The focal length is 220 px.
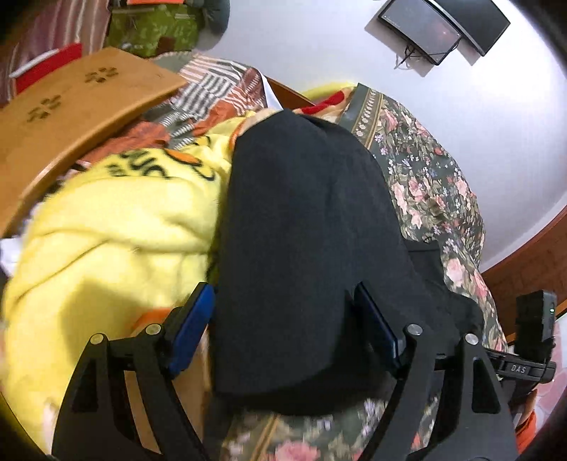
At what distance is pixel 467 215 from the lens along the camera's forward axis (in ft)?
1.511

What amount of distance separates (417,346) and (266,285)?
85 millimetres

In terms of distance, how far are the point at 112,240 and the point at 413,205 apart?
0.411 meters

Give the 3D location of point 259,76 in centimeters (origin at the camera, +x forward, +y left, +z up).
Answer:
(53.2, 7.2, 45.2)

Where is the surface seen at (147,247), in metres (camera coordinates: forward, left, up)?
(0.105, 0.077, -0.011)

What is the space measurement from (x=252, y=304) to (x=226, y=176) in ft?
0.415

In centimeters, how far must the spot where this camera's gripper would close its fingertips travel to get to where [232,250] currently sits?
3.8

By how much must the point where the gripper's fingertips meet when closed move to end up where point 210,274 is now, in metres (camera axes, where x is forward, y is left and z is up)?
(0.022, 0.054, 0.001)

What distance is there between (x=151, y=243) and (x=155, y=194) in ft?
0.101

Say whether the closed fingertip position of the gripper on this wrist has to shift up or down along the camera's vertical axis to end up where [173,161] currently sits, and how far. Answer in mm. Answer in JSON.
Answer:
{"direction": "up", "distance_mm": 85}

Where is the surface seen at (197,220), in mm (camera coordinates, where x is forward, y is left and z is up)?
(137, 58, 5)

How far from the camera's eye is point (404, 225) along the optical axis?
31.6 centimetres

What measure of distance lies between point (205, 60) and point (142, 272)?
0.717m

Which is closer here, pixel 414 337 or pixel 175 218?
pixel 414 337

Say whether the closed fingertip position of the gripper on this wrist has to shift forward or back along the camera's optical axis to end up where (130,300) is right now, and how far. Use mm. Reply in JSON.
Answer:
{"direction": "back", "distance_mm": 42}

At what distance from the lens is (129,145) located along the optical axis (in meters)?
0.256

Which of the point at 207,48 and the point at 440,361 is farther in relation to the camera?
the point at 207,48

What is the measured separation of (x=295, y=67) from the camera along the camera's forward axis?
967 mm

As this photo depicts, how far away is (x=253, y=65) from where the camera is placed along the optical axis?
992mm

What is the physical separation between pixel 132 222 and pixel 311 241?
0.352 ft

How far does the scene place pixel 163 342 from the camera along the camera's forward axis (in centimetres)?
6.6

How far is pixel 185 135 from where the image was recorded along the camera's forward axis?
1.216 feet

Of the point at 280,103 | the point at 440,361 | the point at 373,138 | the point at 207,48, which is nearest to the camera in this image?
the point at 440,361

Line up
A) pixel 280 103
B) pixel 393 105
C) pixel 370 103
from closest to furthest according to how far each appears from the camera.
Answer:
pixel 370 103
pixel 393 105
pixel 280 103

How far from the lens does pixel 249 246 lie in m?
0.132

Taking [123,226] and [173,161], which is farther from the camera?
[173,161]

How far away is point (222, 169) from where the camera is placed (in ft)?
0.660
